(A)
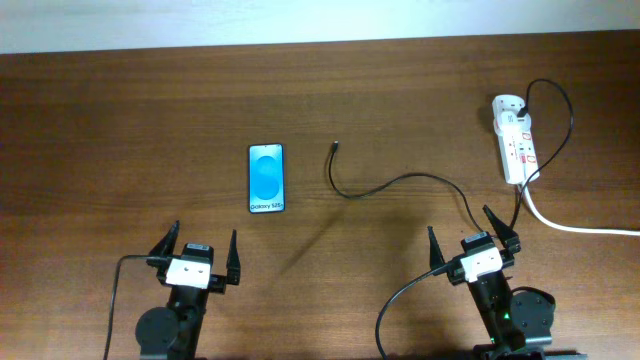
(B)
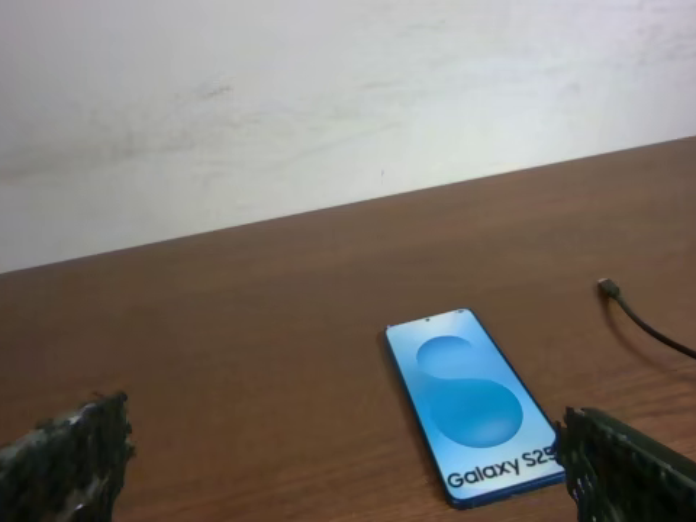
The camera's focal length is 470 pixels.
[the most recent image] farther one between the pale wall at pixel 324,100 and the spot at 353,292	the pale wall at pixel 324,100
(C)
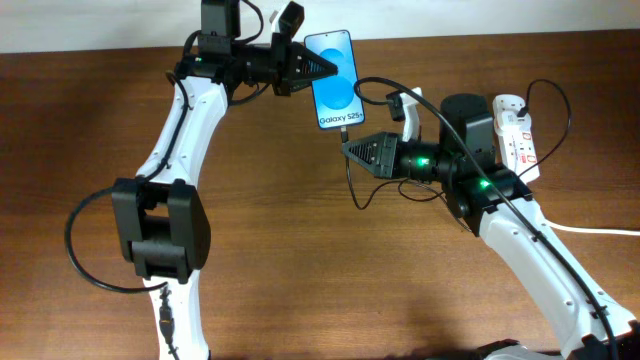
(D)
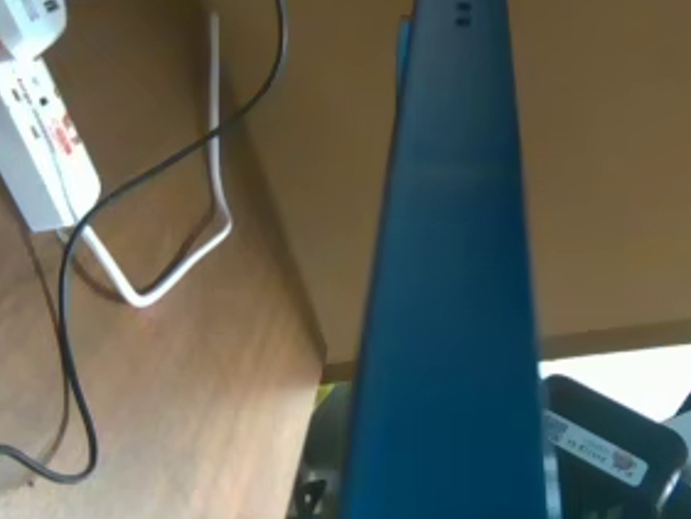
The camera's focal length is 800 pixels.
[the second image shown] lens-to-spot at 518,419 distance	287 mm
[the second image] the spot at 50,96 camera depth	523 mm
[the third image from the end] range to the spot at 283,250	548 mm
